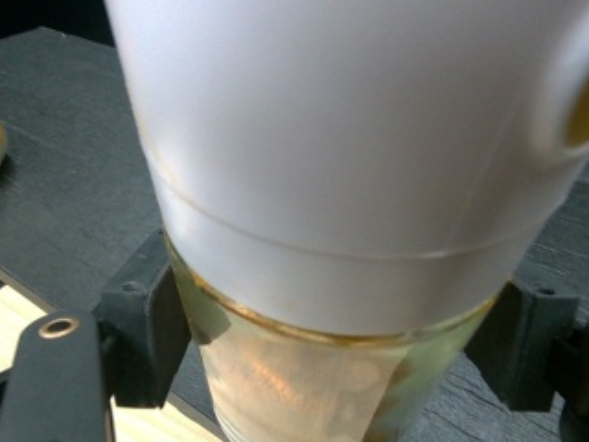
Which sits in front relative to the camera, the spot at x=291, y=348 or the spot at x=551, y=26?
spot at x=551, y=26
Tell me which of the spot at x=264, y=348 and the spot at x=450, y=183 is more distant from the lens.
spot at x=264, y=348
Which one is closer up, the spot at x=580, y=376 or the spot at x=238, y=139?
spot at x=238, y=139
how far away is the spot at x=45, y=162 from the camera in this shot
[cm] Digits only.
23.2
